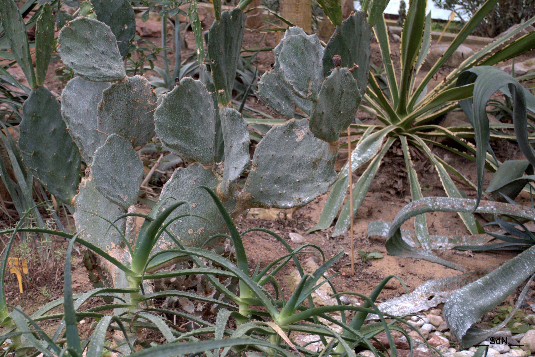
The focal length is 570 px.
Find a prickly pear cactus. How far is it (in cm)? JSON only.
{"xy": [197, 126], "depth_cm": 128.0}
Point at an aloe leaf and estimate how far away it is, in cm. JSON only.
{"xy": [428, 294], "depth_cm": 152.7}
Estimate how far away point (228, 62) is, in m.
1.304
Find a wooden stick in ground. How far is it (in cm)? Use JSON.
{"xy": [350, 193], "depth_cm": 174.7}
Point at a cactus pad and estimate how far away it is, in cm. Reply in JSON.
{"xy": [49, 145], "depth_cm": 139.5}
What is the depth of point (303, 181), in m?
1.355
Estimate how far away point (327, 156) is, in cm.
134.5
